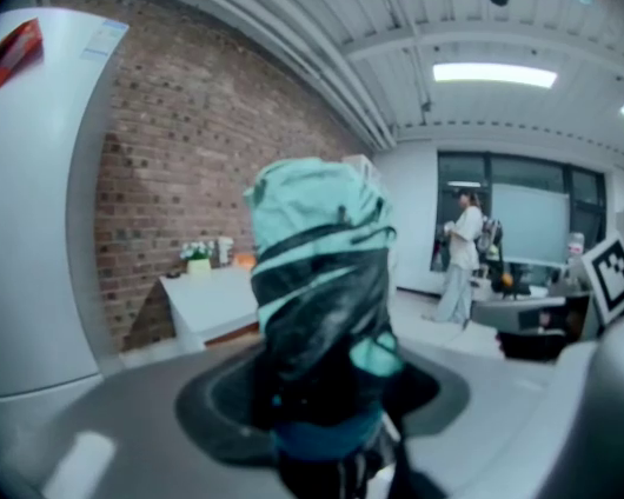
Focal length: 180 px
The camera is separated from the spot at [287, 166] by 7.6 cm.
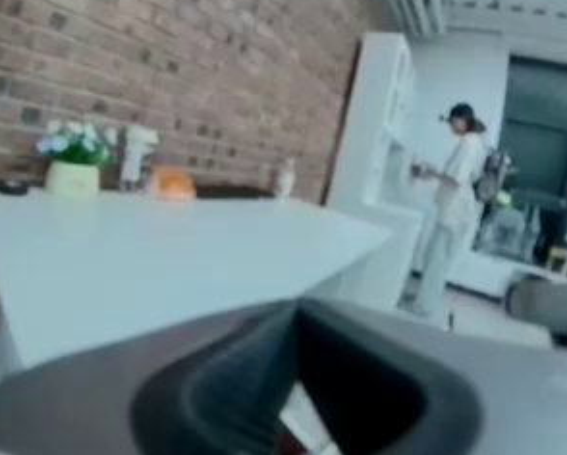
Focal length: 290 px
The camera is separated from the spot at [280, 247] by 70.7 cm.
